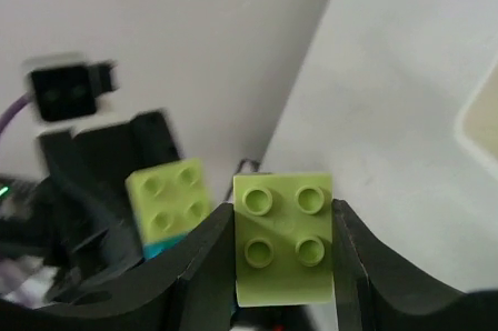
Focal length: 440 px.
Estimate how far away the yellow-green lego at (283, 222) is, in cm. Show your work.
Real size: about 4.1 cm
Opposite edges: (282, 175), (285, 305)
Size in the image = sqrt((285 - 282)^2 + (305 - 175)^2) = 130 px
Distance from the camera = focal length * real size / size in the image = 440 * 4.1 / 130 = 13.9 cm
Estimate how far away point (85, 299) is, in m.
0.072
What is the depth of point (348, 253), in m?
0.097
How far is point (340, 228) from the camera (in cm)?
11.6
